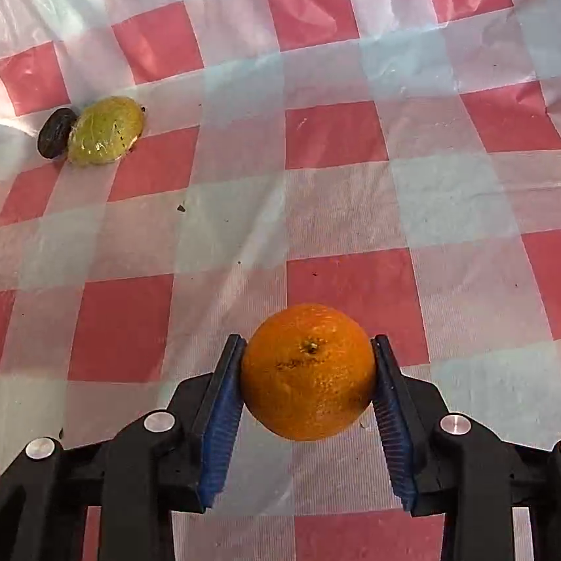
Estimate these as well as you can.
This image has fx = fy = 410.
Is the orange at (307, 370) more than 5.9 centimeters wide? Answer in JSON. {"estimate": false}
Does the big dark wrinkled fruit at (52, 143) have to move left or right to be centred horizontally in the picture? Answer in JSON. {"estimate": "right"}
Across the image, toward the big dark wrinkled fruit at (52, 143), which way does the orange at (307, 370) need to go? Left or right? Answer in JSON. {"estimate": "left"}
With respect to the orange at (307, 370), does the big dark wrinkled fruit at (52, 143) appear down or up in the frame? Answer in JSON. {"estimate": "up"}
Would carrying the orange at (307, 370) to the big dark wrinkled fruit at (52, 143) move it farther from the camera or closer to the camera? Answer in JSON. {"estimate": "farther"}
